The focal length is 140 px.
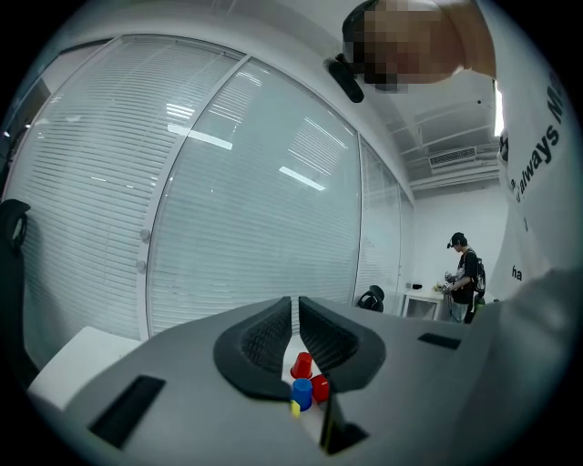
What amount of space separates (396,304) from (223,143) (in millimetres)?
2295

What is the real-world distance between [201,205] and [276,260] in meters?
0.354

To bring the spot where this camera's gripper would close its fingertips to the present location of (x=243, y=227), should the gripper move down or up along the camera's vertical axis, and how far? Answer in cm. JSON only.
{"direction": "up", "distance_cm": 6.8}

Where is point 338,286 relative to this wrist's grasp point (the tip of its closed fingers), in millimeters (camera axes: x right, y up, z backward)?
(263, -278, -656)

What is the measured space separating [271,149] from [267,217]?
31.8cm

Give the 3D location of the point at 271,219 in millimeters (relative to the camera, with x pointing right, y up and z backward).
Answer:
(-90, 46, -554)

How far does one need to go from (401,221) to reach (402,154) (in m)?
1.444

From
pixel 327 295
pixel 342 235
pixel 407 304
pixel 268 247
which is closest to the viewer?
pixel 268 247

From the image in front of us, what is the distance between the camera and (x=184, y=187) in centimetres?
37.9

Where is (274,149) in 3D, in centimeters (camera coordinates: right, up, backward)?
(-8.5, 37.6, -57.5)

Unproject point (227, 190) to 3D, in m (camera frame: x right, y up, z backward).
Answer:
(-0.240, 0.148, -0.463)

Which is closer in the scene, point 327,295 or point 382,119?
point 327,295

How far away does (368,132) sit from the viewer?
3.892 feet

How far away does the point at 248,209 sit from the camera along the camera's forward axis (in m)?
0.505

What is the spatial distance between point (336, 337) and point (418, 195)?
11.005ft

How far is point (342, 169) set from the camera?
849 mm

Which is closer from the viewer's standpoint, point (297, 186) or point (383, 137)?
point (297, 186)

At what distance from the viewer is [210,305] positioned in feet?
1.340

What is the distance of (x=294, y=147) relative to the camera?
638 millimetres

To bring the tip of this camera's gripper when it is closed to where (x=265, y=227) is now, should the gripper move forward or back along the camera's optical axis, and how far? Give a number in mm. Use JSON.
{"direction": "forward", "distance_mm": 431}

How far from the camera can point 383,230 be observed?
45.21 inches

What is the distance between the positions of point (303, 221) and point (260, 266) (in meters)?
0.285

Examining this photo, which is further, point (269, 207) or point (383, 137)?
point (383, 137)

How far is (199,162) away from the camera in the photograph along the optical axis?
406mm

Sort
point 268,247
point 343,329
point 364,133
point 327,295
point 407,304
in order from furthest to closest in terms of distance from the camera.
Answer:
point 407,304
point 364,133
point 327,295
point 268,247
point 343,329

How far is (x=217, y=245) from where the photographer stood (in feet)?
1.438

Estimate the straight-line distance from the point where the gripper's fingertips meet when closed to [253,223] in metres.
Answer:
0.443
